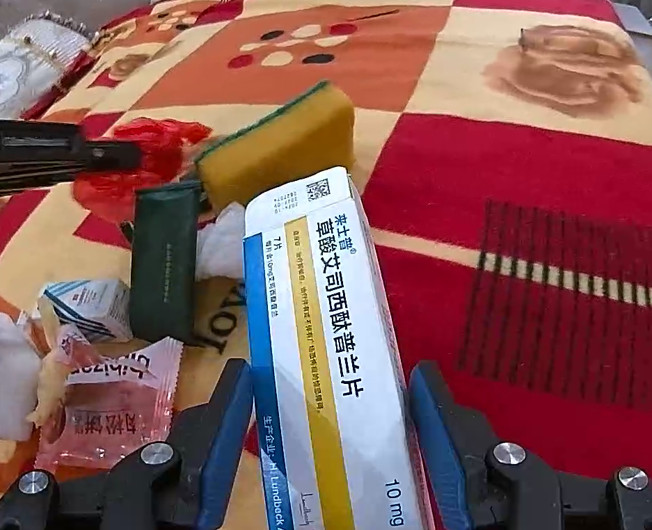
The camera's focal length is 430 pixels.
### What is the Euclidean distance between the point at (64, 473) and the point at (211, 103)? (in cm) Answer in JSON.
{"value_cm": 35.3}

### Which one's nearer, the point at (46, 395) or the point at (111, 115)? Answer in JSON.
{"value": "point at (46, 395)"}

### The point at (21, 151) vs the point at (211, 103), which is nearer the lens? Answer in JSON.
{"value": "point at (21, 151)"}

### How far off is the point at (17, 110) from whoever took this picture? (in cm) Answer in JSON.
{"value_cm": 81.2}

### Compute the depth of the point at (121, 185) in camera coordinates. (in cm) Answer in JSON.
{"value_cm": 23.6}

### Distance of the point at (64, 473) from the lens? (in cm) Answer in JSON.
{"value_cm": 18.2}

